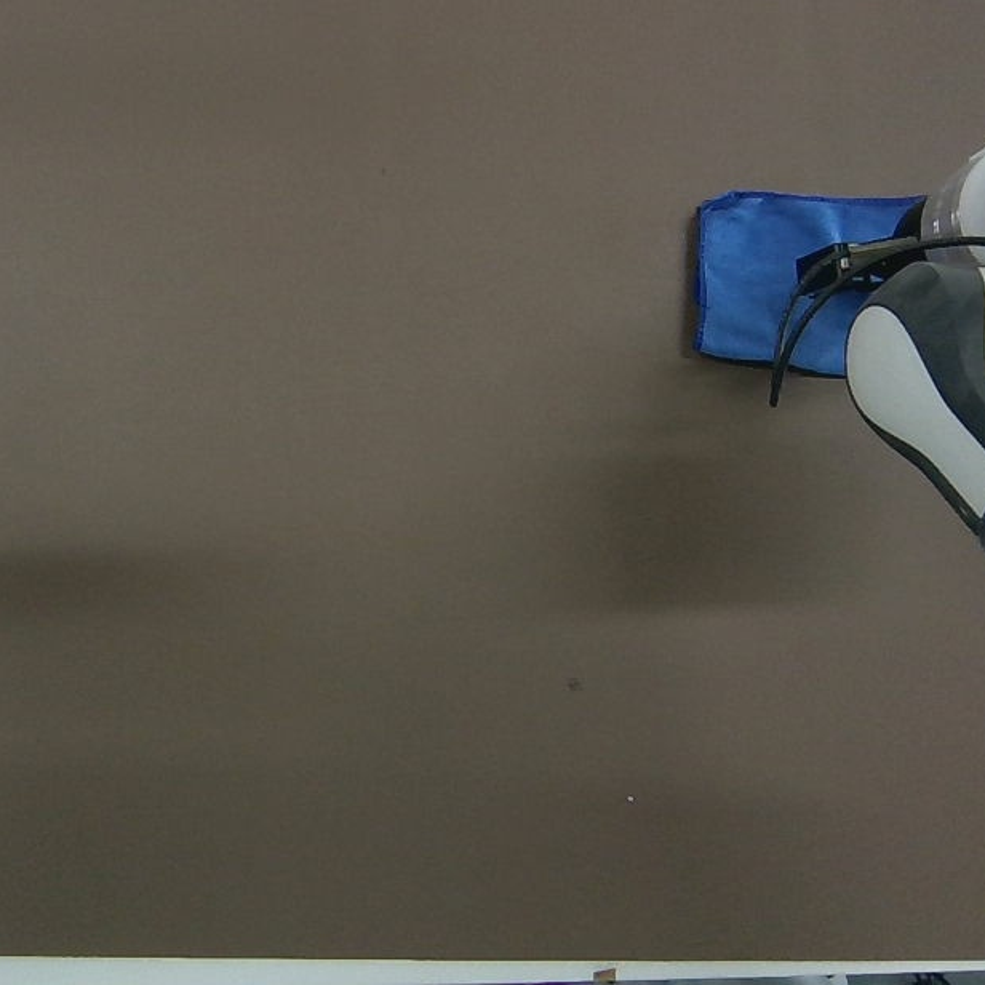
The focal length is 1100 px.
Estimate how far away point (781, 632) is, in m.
0.841
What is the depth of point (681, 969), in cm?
81.4
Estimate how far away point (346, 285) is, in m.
0.871
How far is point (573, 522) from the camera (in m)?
0.846
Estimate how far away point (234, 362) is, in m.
0.861
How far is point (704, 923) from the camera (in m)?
0.815
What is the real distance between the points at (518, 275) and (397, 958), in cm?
52.7
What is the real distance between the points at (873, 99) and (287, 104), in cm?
47.3
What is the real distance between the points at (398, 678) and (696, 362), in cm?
33.7
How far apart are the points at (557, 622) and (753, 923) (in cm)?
26.2
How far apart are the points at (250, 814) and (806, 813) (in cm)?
41.7
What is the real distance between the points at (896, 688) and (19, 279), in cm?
75.2
